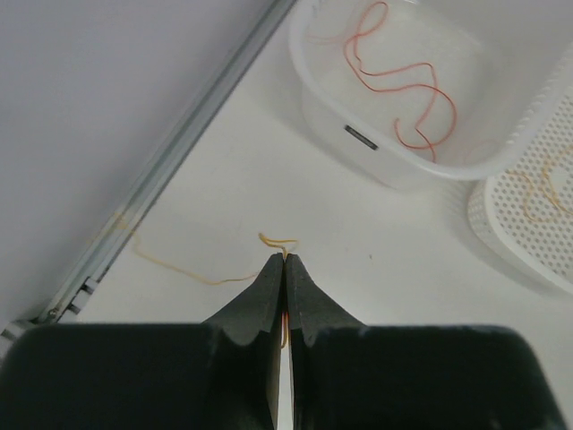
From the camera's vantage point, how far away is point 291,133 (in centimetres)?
51.8

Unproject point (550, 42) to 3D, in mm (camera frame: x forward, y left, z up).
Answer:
(431, -345, 228)

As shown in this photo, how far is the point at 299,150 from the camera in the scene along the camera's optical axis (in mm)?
513

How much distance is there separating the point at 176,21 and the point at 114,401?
0.491m

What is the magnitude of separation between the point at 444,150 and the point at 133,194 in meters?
0.462

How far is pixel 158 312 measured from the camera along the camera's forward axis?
1.527 ft

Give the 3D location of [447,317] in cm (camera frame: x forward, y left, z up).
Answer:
(47.1, -23.0, -12.9)

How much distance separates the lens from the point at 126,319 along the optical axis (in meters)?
0.464

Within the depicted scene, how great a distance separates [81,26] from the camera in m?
0.319

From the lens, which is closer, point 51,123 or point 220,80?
point 51,123

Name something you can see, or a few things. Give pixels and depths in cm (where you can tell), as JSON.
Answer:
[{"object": "metal rail", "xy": [179, 152], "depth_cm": 52.5}, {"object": "red-orange cable", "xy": [403, 76]}, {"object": "thin orange cable", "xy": [192, 273]}]

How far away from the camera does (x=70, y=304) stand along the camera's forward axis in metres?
0.486

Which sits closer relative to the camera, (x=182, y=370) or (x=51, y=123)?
(x=182, y=370)

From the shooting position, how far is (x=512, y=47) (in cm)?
50.2

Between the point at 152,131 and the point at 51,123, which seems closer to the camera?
the point at 51,123

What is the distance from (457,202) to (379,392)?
53.9 cm

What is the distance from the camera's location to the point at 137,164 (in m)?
0.517

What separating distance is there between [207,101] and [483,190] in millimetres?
411
